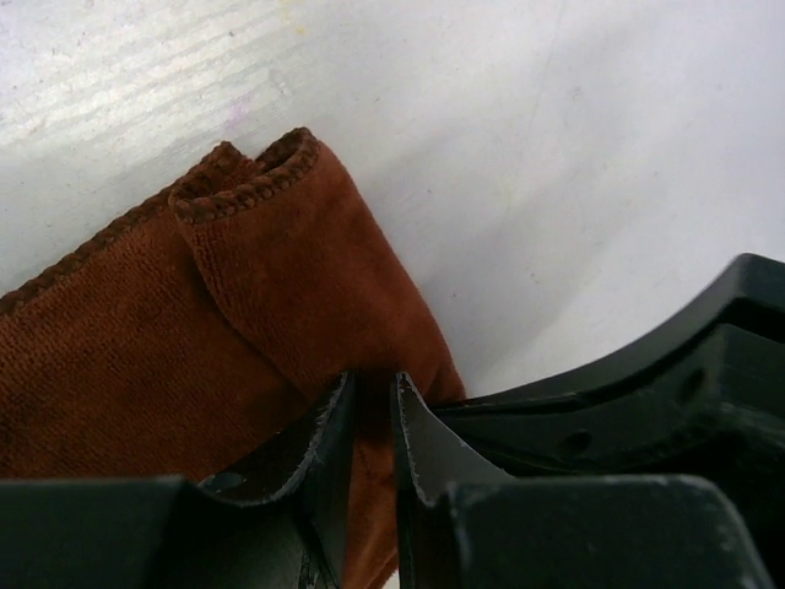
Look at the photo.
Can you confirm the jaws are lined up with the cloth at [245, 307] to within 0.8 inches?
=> No
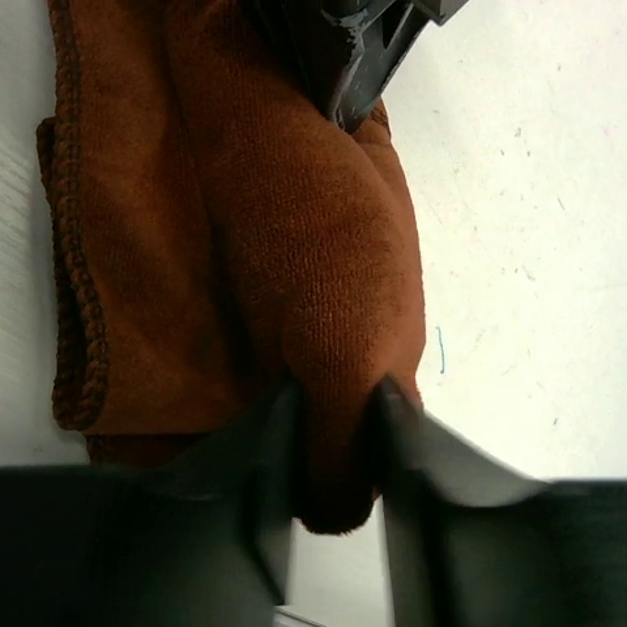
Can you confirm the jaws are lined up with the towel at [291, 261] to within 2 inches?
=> Yes
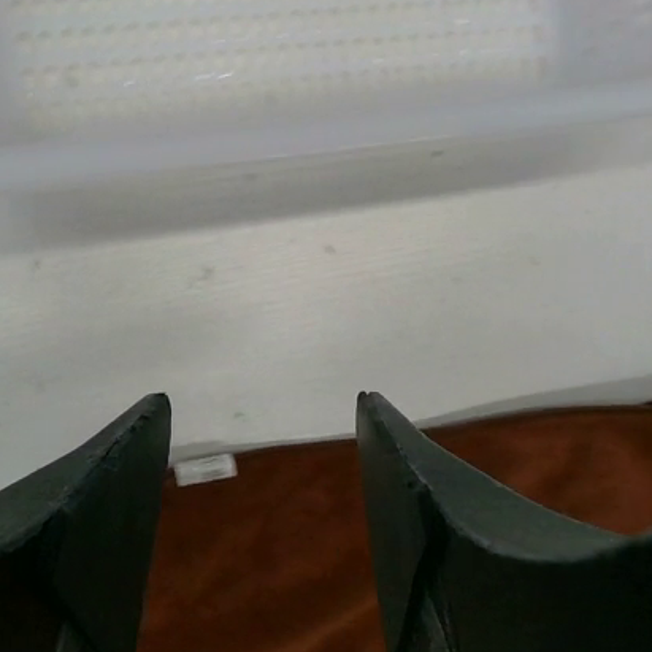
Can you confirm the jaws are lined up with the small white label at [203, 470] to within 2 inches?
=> No
